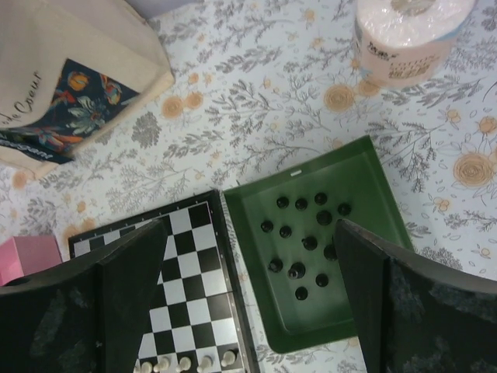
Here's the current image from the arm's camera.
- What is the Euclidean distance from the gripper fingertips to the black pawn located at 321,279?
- about 26.4 cm
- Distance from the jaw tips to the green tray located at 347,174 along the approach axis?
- about 18.5 cm
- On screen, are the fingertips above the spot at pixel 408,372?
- yes
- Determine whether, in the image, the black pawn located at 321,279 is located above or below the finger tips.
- below
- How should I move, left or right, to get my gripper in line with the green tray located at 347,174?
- right
